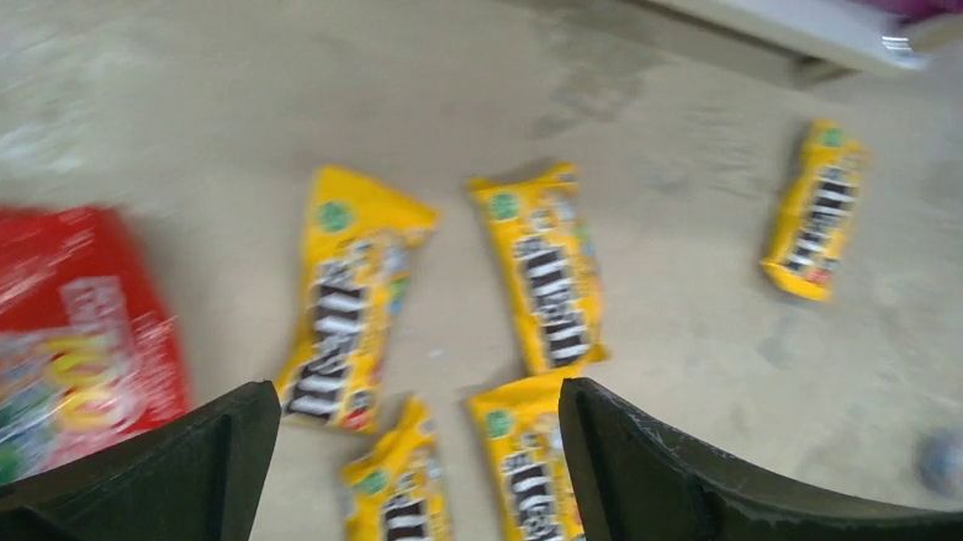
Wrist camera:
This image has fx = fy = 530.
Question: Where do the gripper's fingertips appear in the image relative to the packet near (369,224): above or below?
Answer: below

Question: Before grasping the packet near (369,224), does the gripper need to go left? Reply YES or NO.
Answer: YES

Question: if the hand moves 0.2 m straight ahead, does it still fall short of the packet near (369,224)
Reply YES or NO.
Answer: NO

